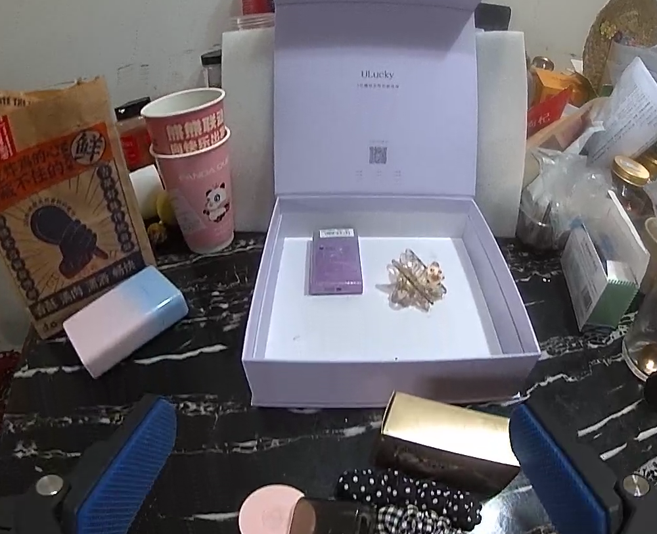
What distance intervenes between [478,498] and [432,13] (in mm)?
476

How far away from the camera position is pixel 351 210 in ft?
1.486

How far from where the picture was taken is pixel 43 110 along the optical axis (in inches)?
10.20

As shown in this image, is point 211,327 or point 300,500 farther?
point 211,327

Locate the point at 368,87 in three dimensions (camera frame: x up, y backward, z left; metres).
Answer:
(0.196, -0.408, -0.042)

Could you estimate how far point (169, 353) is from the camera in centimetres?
35.4

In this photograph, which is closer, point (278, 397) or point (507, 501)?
point (507, 501)

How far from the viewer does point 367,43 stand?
395 millimetres

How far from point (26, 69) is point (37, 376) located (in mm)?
507

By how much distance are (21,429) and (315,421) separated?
11.21 inches

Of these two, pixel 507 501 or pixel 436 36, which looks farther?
pixel 436 36

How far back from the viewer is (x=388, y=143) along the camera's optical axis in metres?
0.424

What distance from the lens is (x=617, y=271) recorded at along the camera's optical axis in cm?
31.9

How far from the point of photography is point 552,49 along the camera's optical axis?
632 millimetres

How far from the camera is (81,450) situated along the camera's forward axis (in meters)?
0.270

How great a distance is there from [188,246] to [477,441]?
379mm

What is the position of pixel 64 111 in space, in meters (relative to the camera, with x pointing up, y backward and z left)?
(0.134, -0.272, 0.225)

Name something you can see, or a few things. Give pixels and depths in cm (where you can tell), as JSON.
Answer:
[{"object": "pink-and-blue power bank", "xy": [124, 313], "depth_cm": 34.8}, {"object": "open lilac gift box", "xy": [268, 356]}, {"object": "small purple box", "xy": [336, 260], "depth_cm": 42.0}, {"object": "gold rectangular case", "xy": [445, 440], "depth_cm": 23.7}, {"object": "brown paper bag", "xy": [58, 204], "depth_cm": 31.3}, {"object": "gold flower-shaped hair clip", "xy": [414, 278], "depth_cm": 38.2}]
